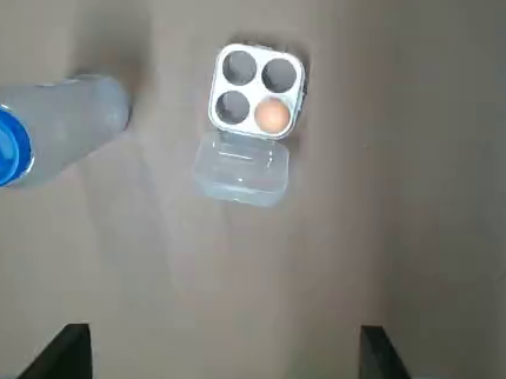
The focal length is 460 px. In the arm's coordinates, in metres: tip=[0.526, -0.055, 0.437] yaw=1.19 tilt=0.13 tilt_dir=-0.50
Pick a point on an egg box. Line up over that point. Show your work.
Egg box: pixel (257, 93)
Spot straight below the gripper: (256, 138)
Gap right in the image ~ 0.001 m
Gap up in the image ~ 0.054 m
Image right, in the arm's axes = (cos(yaw), sin(yaw)) = (cos(1.19), sin(1.19)) = (0.372, 0.928)
Image up, in the arm's axes = (-sin(yaw), cos(yaw)) = (-0.928, 0.372)
Move = gap right * image right + gap up * image up = 0.001 * (0.372, 0.928) + 0.054 * (-0.928, 0.372) = (-0.050, 0.021) m
New position = tip + move = (0.526, -0.055) + (-0.050, 0.021) = (0.476, -0.034) m
Length of the move = sqrt((-0.050)**2 + 0.021**2) = 0.054 m
Lined up already (within 0.02 m)? 0.054 >= 0.02, so no
